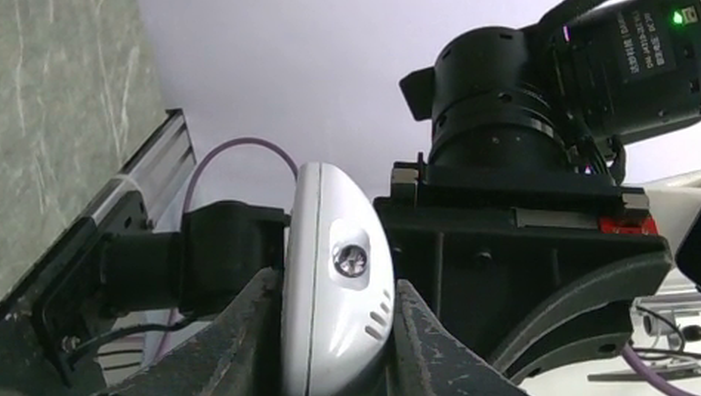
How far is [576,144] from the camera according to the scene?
0.912 feet

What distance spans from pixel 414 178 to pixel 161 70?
0.584 metres

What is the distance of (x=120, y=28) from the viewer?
61.9cm

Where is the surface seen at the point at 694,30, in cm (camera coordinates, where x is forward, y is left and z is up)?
(24.7, -13.5, 6.6)

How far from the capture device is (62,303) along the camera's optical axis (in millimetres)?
444

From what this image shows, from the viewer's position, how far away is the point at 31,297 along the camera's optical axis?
1.384 ft

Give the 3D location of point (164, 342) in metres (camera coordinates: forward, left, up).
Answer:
(0.630, 0.183, -0.142)

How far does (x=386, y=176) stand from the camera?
2.563ft

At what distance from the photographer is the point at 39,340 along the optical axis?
425 millimetres

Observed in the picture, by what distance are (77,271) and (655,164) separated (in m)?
0.694

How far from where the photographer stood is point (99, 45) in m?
0.571

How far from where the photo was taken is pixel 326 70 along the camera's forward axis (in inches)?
28.53

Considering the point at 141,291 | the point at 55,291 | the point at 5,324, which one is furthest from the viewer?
the point at 141,291

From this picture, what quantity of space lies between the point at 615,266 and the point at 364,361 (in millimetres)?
124

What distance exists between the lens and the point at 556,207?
0.219 m

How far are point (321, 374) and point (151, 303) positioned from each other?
435 millimetres

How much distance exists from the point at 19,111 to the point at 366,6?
1.243 feet

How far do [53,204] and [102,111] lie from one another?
0.409 ft

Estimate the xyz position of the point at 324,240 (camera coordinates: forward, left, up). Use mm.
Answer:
(109, 4, -7)

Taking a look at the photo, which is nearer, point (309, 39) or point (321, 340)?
point (321, 340)

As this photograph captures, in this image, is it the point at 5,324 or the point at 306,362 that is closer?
the point at 306,362

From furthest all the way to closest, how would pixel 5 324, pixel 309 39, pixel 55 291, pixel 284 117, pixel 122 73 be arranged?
pixel 284 117 > pixel 309 39 > pixel 122 73 > pixel 55 291 > pixel 5 324

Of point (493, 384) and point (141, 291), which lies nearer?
point (493, 384)
